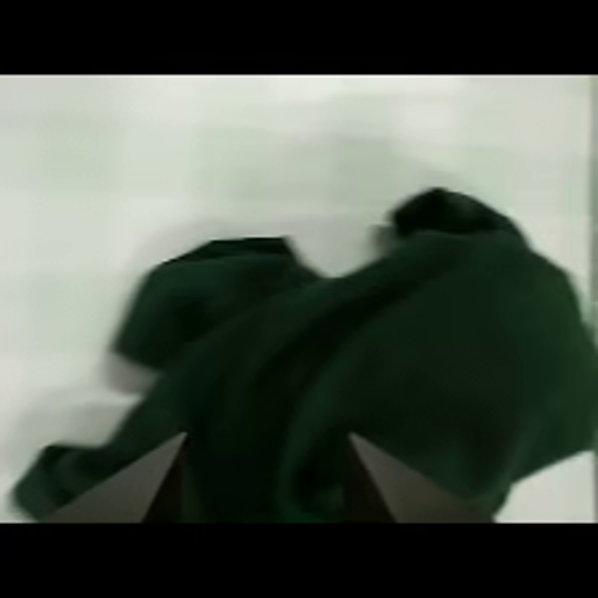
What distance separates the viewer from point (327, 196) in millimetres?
367

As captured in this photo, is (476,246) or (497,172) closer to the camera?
(476,246)

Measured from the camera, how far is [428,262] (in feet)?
0.95

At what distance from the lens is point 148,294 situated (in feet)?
1.07

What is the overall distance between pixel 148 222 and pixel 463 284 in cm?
16.7

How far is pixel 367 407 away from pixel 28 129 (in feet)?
0.73

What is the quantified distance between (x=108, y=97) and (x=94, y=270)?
0.10 meters

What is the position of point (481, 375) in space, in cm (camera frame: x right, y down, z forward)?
(10.1, 2.0, 28.0)

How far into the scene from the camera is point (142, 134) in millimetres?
335

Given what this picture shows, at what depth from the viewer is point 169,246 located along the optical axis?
337mm

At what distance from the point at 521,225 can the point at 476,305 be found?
0.15 meters

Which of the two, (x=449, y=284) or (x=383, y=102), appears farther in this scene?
(x=383, y=102)

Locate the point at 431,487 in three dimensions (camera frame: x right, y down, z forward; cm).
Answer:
(4.2, 3.8, 15.0)

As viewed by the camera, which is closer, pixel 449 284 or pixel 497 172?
pixel 449 284

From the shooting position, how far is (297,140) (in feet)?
1.20

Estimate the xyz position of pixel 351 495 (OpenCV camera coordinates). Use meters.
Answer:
(0.027, 0.049, 0.184)

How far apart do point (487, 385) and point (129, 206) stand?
0.20 m

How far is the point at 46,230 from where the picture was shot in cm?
31.8

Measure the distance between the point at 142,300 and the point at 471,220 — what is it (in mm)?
188

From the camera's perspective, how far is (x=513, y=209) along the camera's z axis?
39.7 cm

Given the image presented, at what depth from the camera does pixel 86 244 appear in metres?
0.32
